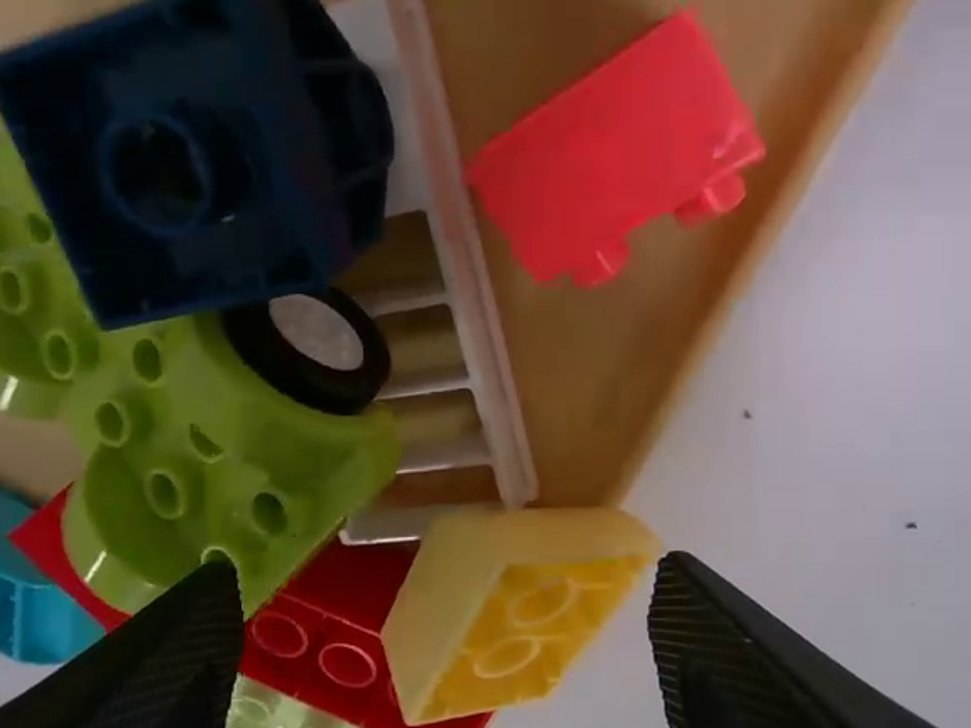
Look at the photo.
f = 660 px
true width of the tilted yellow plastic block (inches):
2.0
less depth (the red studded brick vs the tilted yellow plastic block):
tilted yellow plastic block
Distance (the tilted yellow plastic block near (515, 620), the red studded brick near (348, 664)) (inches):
2.0
